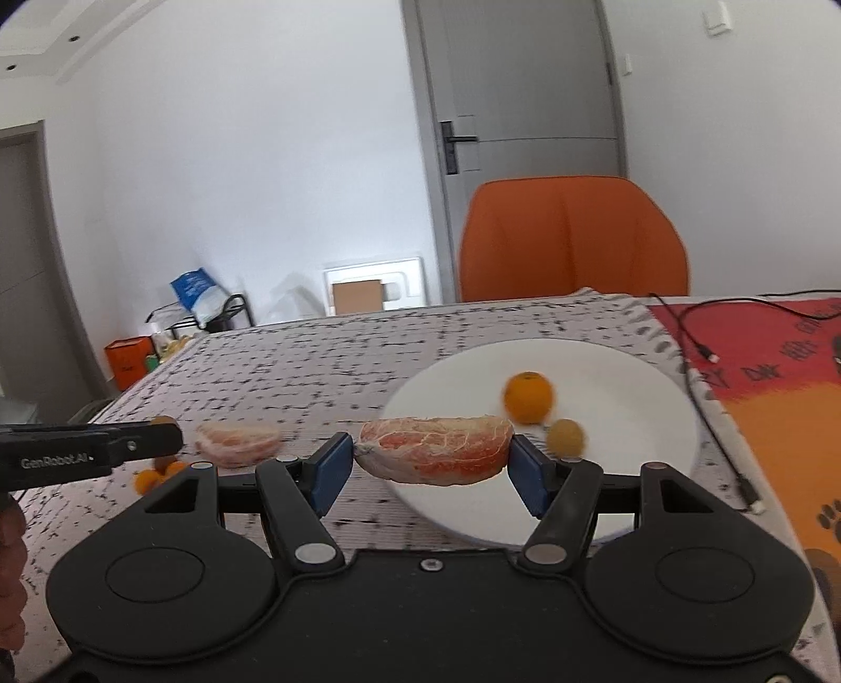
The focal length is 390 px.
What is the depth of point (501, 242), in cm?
68.8
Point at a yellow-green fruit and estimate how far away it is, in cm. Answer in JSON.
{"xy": [565, 437], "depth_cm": 22.6}
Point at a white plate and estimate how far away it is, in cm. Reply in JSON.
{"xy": [635, 416], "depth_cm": 24.1}
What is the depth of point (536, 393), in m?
0.260
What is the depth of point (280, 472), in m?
0.087
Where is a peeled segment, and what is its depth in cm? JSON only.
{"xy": [439, 451], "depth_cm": 12.4}
